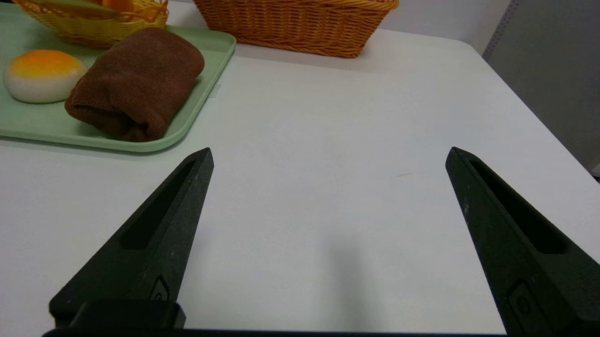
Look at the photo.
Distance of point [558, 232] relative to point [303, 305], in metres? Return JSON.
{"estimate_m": 0.138}
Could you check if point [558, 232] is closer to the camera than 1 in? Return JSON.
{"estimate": false}
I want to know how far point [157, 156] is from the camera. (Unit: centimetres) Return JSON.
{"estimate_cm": 25.3}
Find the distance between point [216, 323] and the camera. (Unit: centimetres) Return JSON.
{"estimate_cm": 16.7}
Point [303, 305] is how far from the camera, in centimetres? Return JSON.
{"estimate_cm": 17.9}
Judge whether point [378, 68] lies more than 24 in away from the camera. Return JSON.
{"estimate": false}
